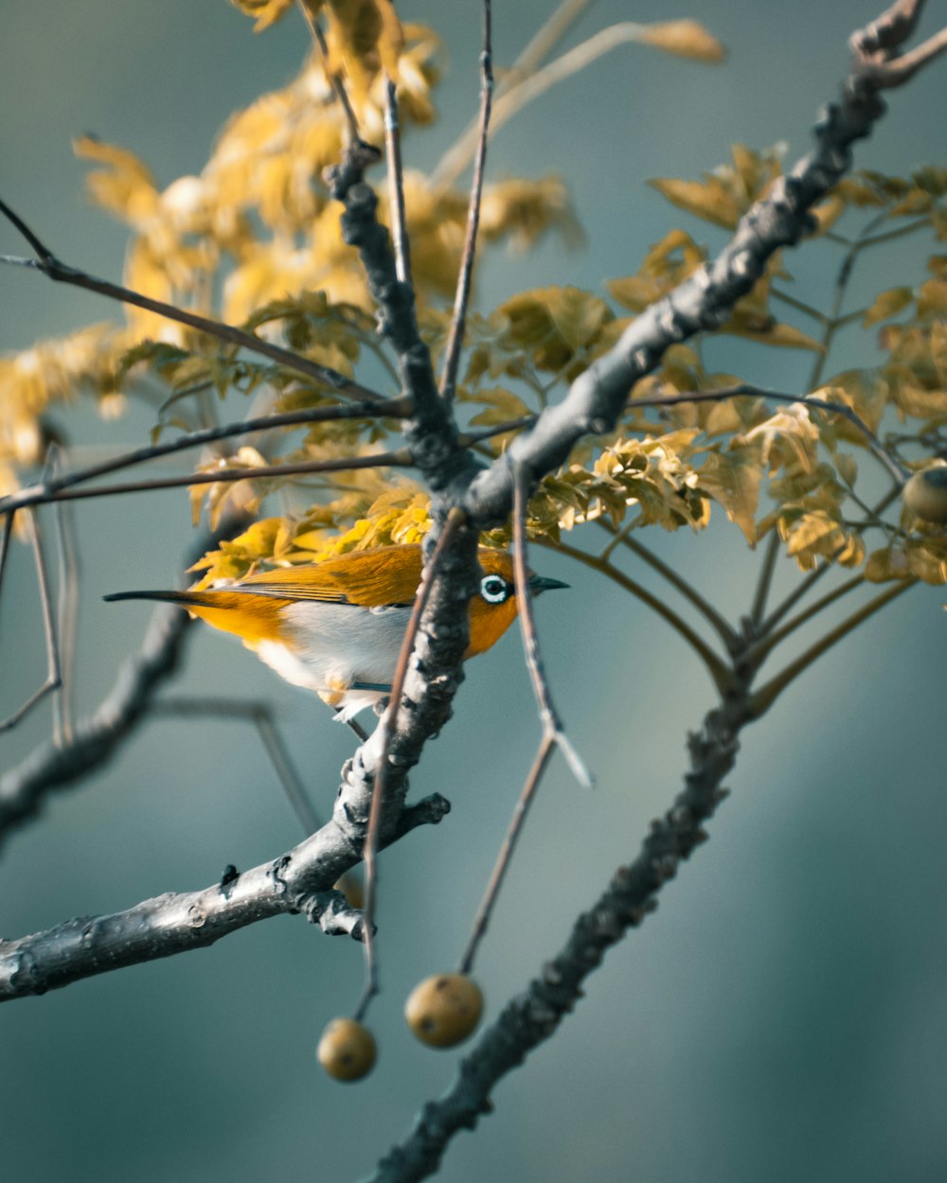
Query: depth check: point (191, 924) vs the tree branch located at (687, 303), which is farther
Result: point (191, 924)
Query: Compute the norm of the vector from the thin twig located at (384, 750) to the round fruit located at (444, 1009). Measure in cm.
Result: 5.9 centimetres
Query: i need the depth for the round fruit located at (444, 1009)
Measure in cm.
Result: 34.5 centimetres
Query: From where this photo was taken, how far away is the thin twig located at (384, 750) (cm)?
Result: 32.5 centimetres
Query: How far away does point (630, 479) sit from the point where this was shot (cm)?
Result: 45.8 centimetres
